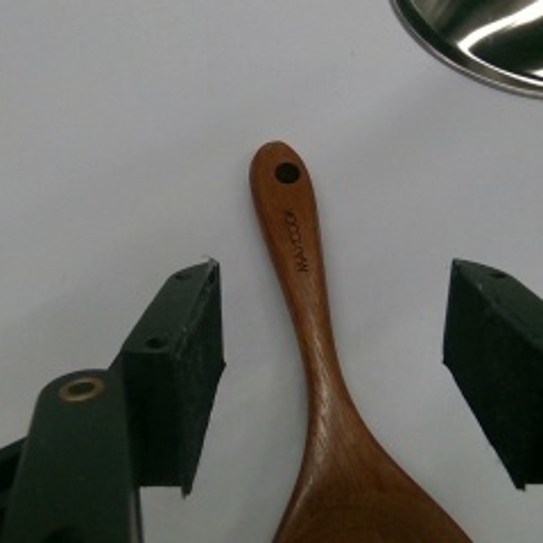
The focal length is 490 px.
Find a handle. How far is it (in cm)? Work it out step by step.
Location: (283, 193)
Endpoints: (278, 282), (324, 270)
Apparent span = sqrt((324 - 278)**2 + (282 - 270)**2) = 48 px
Actual span ~ 1.6 cm
Depth = focal length * actual span / apparent span = 490 * 1.6 / 48 = 16.3 cm
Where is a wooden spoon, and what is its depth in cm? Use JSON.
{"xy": [360, 503], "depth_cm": 13.9}
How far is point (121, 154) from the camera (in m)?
0.202
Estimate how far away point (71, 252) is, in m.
0.182
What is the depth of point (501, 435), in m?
0.081
